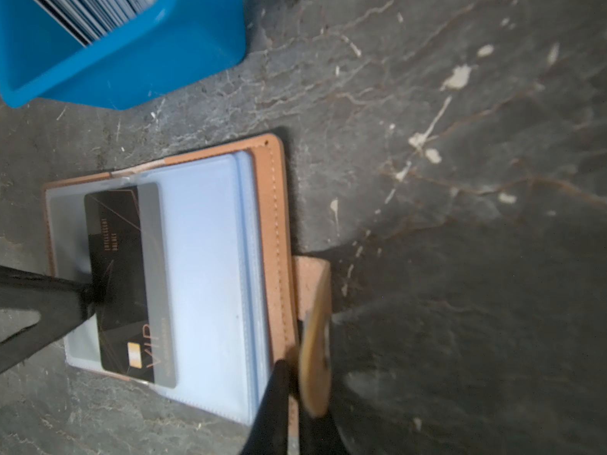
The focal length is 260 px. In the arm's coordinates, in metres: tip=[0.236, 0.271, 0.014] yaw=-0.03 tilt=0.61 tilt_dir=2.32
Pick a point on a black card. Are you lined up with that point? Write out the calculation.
Black card: at (120, 273)
Spot straight below the gripper: (297, 365)
Offset right in the picture ≈ -0.088 m
Offset up in the picture ≈ 0.027 m
Picture right, in the arm's axes = (cos(yaw), sin(yaw)) = (cos(-0.03), sin(-0.03)) = (1.000, -0.030)
Picture up, in the arm's axes = (-sin(yaw), cos(yaw)) = (0.030, 1.000)
Move = offset right · picture right + offset up · picture up = -0.088 · (1.000, -0.030) + 0.027 · (0.030, 1.000) = (-0.087, 0.030) m
New position = tip + move = (0.236, 0.271) + (-0.087, 0.030) = (0.149, 0.301) m
Distance to move = √((-0.087)² + 0.030²) = 0.092 m
Lined up (within 0.02 m)? 0.092 ≥ 0.02, so no
